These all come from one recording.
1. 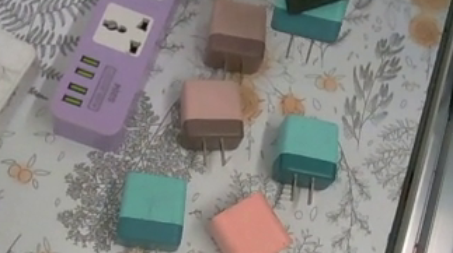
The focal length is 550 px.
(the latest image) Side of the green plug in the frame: left.
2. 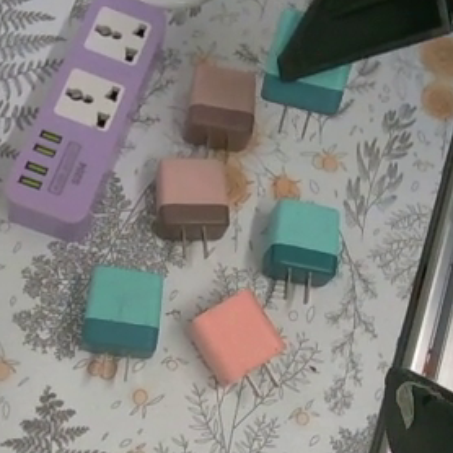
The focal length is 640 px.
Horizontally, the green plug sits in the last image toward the left.
